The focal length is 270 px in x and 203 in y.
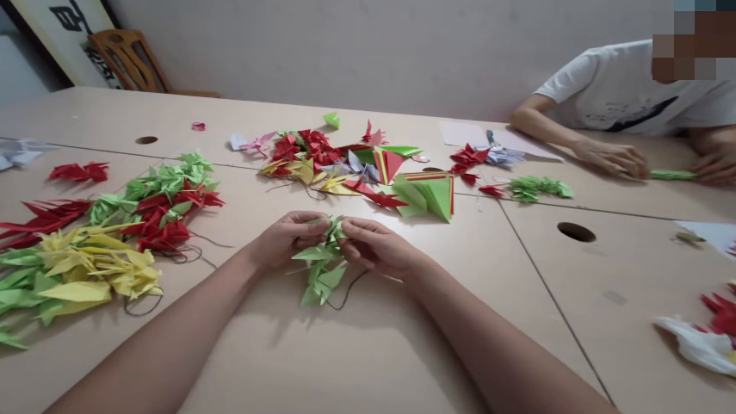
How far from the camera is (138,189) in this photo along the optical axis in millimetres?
373

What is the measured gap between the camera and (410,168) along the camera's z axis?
2.171 feet

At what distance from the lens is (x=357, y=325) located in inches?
13.09

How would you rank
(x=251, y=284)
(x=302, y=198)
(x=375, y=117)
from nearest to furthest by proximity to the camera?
(x=251, y=284) < (x=302, y=198) < (x=375, y=117)

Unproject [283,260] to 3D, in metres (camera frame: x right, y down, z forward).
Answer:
(-0.112, 0.094, 0.350)

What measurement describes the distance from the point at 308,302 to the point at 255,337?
0.08 m

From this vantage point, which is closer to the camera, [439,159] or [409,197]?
[409,197]

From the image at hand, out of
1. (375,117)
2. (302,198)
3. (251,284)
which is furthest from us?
(375,117)

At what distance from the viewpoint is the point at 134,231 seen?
0.35m

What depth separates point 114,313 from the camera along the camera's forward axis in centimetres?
27.6

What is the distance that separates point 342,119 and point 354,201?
0.45 metres

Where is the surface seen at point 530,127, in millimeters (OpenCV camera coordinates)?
(467, -315, 922)

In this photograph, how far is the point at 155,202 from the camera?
0.38 meters

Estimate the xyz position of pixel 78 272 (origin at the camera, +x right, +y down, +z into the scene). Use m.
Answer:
(-0.368, 0.115, 0.280)

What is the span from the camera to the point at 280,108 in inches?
33.71

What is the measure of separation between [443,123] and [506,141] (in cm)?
19.0

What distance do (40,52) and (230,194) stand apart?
1877 millimetres

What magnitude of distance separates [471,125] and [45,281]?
43.82 inches

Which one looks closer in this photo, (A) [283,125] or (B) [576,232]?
(B) [576,232]

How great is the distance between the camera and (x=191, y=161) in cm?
47.5

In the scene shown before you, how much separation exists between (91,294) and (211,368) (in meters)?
0.18

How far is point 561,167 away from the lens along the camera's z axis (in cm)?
79.6

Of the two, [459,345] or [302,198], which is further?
[302,198]
